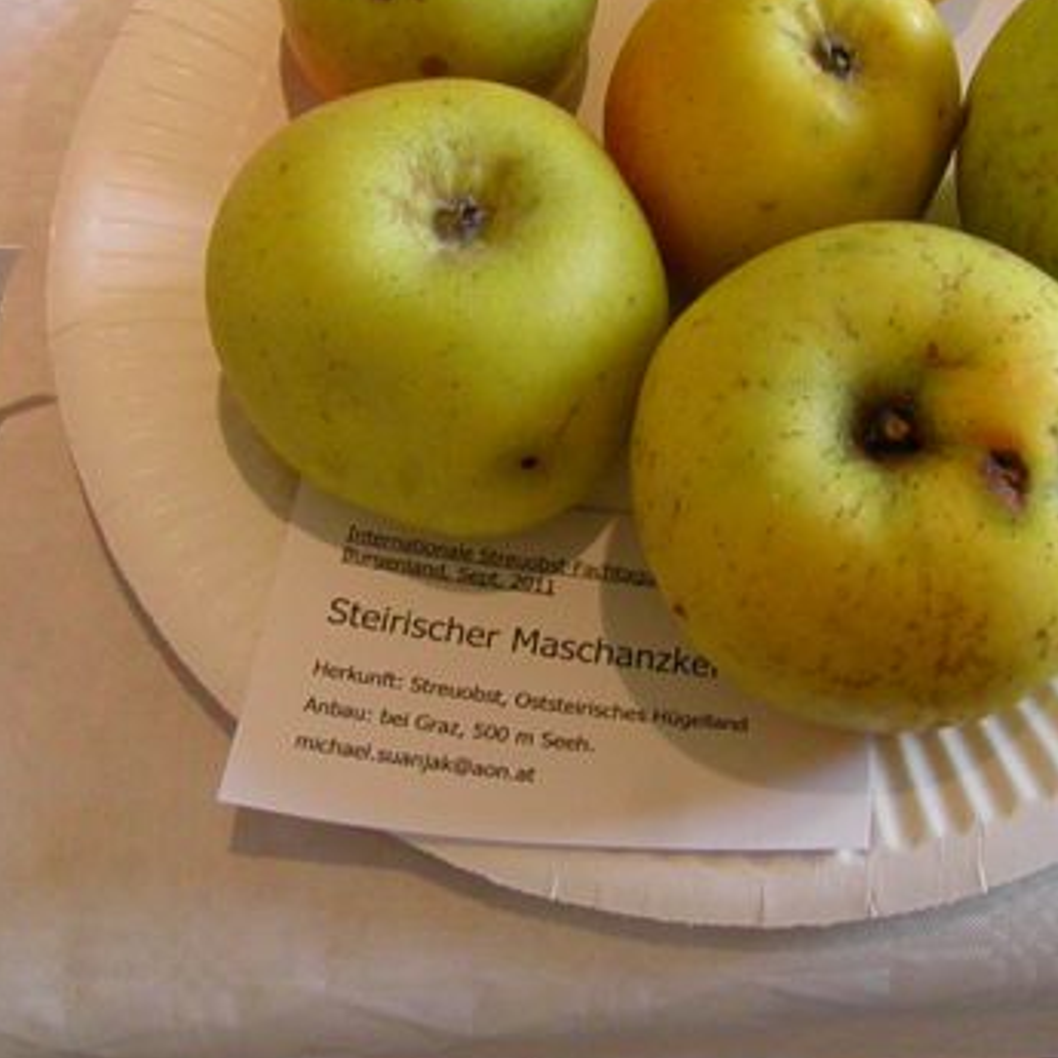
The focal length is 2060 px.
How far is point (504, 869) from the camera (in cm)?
32.5
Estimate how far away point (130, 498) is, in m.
0.35
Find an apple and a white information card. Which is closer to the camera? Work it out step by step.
Apple: pixel (887, 473), depth: about 30.2 cm
White information card: pixel (516, 697), depth: about 33.9 cm
Comparison: 30.2 < 33.9
Closer: apple
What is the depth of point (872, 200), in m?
0.35
